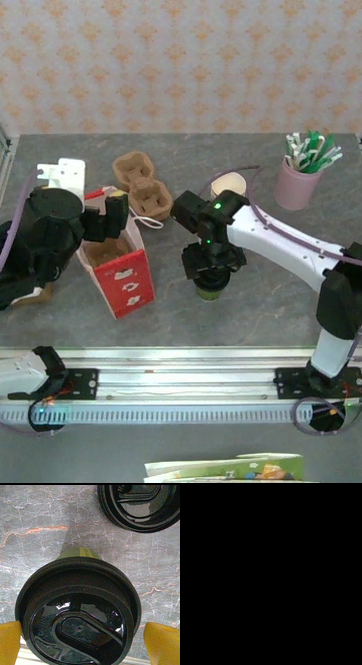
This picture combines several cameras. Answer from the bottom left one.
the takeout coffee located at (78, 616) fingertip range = 1.2 centimetres.
